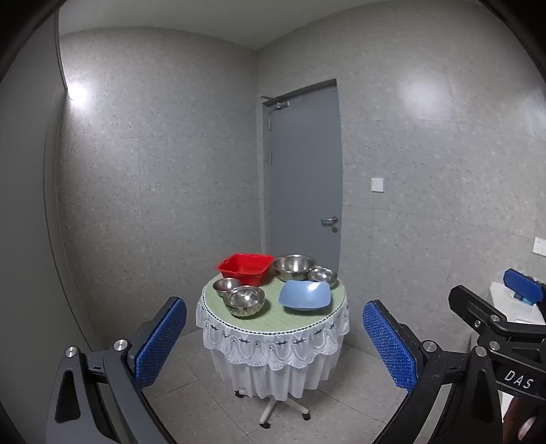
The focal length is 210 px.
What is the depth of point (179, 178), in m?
1.382
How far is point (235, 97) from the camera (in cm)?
154.3
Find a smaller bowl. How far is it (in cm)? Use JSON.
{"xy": [319, 273], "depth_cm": 79.5}
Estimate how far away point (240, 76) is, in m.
1.522
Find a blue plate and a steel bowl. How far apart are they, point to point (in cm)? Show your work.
Blue plate: pixel (298, 295), depth ≈ 70.3 cm
Steel bowl: pixel (251, 298), depth ≈ 70.6 cm
Offset across the image ≈ 16.4 cm
Depth offset = 70.6 − 70.3 = 0.3 cm
Distance = √(offset across the image² + depth offset²) = √(16.4² + 0.3²) = 16.4 cm
